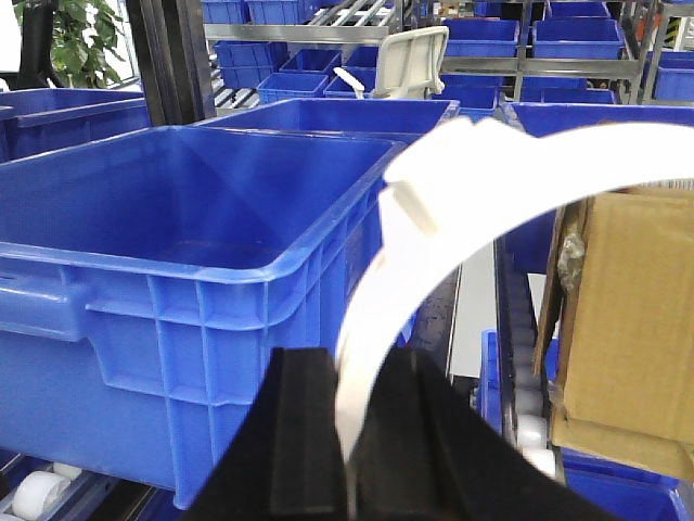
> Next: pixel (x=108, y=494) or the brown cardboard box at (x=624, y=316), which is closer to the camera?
the brown cardboard box at (x=624, y=316)
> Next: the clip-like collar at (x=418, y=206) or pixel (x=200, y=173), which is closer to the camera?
the clip-like collar at (x=418, y=206)
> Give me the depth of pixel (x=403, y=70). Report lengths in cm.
225.0 cm
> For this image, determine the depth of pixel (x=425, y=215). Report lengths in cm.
9.8 cm
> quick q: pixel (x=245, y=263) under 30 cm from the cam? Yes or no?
no
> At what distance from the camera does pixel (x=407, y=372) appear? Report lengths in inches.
4.1 in
